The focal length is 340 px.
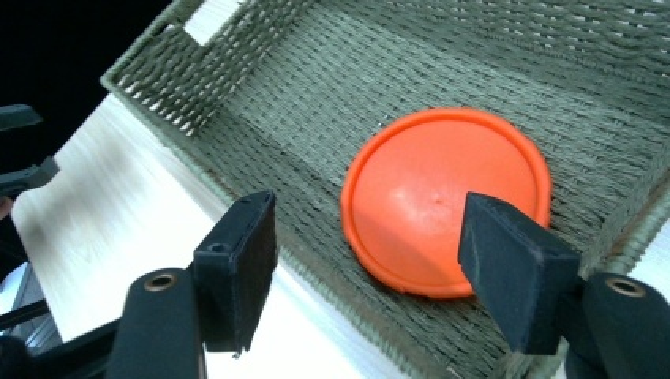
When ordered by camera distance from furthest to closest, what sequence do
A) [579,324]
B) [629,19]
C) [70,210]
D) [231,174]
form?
1. [70,210]
2. [231,174]
3. [629,19]
4. [579,324]

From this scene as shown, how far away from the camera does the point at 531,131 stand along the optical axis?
0.876 ft

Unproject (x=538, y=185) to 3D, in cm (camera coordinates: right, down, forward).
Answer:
(13.8, -0.3, 23.2)

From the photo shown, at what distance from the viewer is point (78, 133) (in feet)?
1.721

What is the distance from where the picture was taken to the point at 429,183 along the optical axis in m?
0.265

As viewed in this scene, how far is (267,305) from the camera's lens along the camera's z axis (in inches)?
11.74

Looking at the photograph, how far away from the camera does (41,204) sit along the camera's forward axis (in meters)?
0.491

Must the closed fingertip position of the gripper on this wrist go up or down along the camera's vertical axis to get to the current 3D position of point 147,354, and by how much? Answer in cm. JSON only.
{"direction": "down", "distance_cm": 1.8}

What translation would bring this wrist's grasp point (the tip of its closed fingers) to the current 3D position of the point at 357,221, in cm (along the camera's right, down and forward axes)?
(1.0, 1.9, 15.9)

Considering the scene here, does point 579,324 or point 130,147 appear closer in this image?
point 579,324

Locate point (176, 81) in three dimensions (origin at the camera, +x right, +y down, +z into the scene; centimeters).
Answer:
(-16.3, -11.1, 35.1)

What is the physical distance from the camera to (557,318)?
0.226 feet

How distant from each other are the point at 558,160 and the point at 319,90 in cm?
22.9

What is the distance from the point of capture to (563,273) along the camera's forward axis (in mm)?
67

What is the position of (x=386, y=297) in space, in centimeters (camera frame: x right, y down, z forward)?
(3.9, 8.2, 25.9)

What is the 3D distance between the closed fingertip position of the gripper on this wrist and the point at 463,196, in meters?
0.166

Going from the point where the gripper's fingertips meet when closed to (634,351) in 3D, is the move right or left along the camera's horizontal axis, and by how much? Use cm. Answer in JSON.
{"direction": "right", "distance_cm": 3.5}

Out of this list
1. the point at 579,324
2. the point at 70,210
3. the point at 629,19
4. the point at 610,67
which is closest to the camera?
the point at 579,324

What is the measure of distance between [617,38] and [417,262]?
0.209 metres

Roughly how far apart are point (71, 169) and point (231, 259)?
561 mm

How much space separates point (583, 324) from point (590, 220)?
210 millimetres

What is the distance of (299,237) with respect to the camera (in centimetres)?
30.1

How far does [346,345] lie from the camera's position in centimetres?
26.1

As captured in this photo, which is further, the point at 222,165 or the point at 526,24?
the point at 222,165

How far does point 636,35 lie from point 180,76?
382 millimetres

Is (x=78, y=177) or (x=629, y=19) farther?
(x=78, y=177)

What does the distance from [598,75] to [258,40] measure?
1.081 ft
